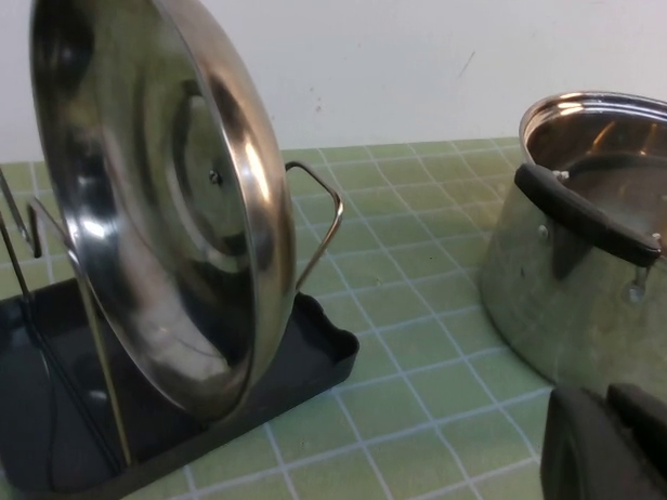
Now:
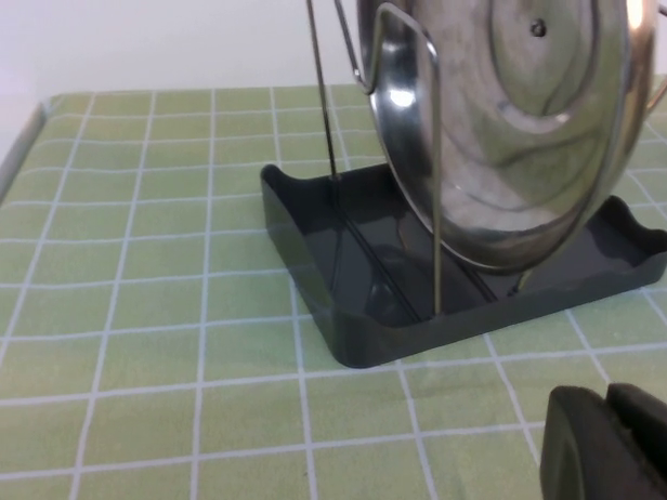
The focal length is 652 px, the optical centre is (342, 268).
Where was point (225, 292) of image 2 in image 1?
out of view
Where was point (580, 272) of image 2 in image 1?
[281, 376]
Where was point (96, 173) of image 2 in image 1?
out of view
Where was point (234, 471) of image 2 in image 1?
out of view
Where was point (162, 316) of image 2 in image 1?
out of view
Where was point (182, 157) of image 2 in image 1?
out of view
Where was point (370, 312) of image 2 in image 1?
[66, 457]
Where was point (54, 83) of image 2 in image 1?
out of view
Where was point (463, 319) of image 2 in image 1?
[159, 461]
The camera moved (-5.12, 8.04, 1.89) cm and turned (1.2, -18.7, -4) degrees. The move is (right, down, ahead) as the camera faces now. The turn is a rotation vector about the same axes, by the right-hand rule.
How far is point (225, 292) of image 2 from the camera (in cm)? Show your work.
Same point in image 1: out of view, so can't triangulate
Estimated depth: about 38.3 cm
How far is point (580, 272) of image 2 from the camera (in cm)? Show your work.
Same point in image 1: (281, 376)
Lens distortion: small
Corrected for the turn = (281, 376) rotated by (-1.2, 18.7, 4) degrees = (489, 396)
Shift in y = 396 - 272 = 124 px
Pixels from centre = 396 - 268 = 128 px
Depth = (focal length * move down - pixels from centre * move ahead) / shift = (652 * 8.04 - 128 * 1.89) / 124 = (5242.08 - 241.92) / 124 = 5000.16 / 124 = 40.3 cm
